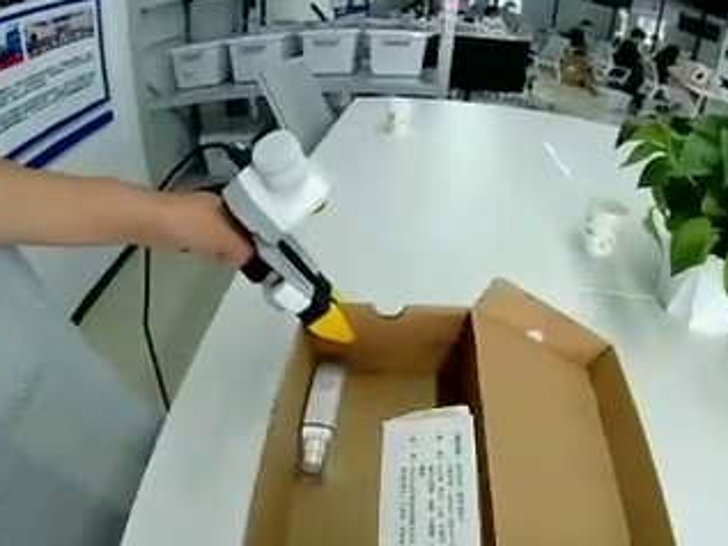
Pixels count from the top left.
the point at (269,10) depth - 326.2 centimeters.
range to the point at (522,503) - 28.4 centimeters.
Euclidean the point at (591,111)–the point at (269,10) - 332.4 centimeters.
